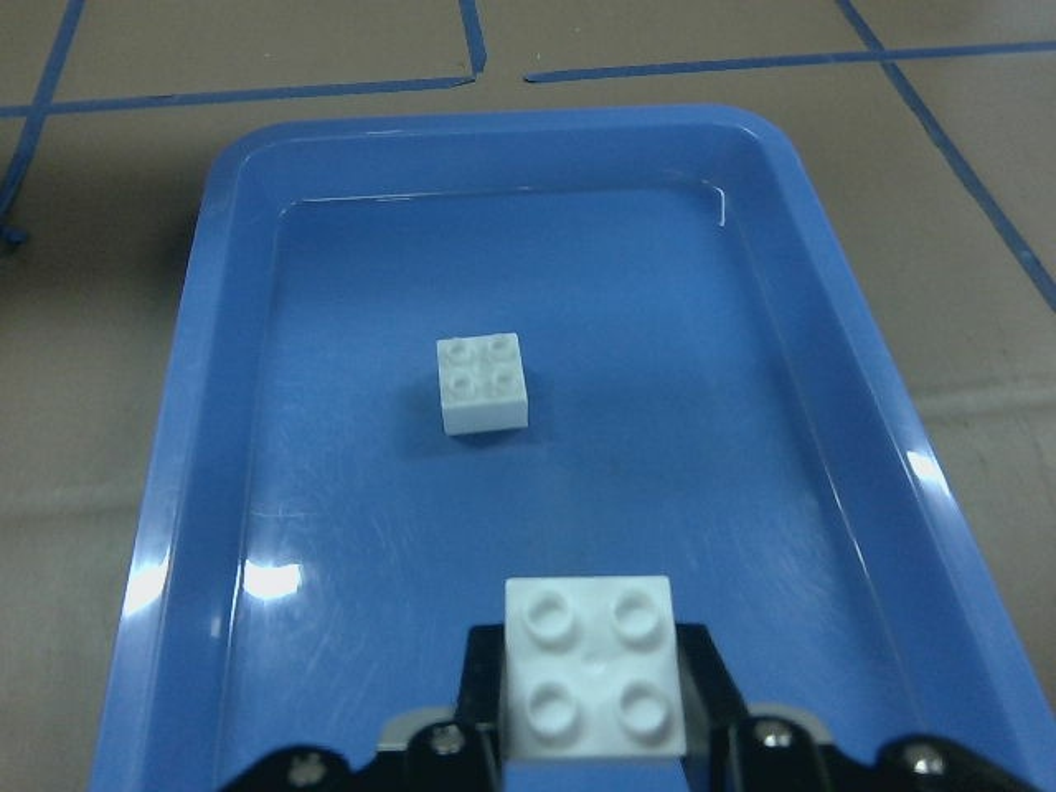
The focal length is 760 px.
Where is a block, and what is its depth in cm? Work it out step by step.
Position in the image: (591, 647)
Opposite edges: (593, 579), (595, 758)
Size in pixels = sqrt((595 - 593)^2 + (758 - 579)^2) = 179 px
True size ≈ 3.1 cm
Depth = focal length * true size / size in pixels = 760 * 3.1 / 179 = 13.2 cm
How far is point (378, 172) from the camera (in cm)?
36.3
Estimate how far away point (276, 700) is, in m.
0.240
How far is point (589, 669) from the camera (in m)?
0.138
